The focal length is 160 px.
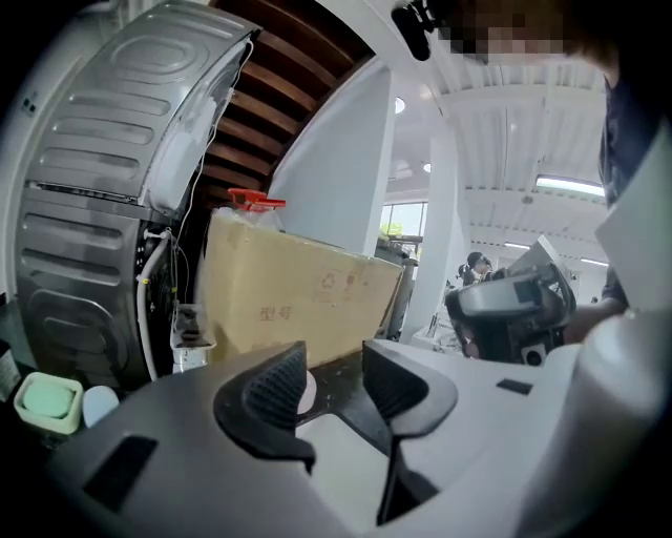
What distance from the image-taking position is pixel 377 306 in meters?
0.495

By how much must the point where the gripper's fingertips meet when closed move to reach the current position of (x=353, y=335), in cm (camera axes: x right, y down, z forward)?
(4.3, 15.0, 33.0)

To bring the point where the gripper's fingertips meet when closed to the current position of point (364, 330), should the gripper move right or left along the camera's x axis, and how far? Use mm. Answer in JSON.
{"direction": "right", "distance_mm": 85}

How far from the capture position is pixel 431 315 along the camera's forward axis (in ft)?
4.049

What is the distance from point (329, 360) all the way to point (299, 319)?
0.191 metres

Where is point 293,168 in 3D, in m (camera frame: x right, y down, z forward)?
(-0.458, -1.056, 1.522)

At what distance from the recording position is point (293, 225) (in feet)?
4.248

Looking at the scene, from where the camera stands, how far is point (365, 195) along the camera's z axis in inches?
30.30

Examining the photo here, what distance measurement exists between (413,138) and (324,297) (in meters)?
2.910

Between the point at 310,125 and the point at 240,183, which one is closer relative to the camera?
the point at 310,125

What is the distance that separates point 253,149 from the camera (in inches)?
50.60

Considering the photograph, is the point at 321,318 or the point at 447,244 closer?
the point at 321,318

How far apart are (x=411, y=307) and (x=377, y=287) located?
1110 mm

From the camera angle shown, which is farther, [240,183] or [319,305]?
[240,183]

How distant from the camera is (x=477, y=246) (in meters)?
4.542

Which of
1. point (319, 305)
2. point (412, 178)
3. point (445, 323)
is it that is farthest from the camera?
point (412, 178)

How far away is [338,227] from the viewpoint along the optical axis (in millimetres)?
886

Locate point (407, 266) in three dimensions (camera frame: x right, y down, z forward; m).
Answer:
(0.735, -0.001, 1.538)

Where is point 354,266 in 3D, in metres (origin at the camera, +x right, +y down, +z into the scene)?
(0.040, 0.000, 0.344)

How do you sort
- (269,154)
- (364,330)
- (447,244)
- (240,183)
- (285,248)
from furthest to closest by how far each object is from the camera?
(240,183)
(269,154)
(447,244)
(364,330)
(285,248)

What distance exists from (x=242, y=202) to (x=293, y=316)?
15.58 inches

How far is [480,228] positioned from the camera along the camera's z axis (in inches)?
141.45

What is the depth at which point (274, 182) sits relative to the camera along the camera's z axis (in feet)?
6.302

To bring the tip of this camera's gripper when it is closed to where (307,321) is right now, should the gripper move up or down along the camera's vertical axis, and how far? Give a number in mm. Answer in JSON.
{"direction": "down", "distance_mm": 55}

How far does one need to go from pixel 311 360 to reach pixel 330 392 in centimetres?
8.6

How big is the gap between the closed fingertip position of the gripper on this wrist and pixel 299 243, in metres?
0.179

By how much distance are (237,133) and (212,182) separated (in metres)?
0.709
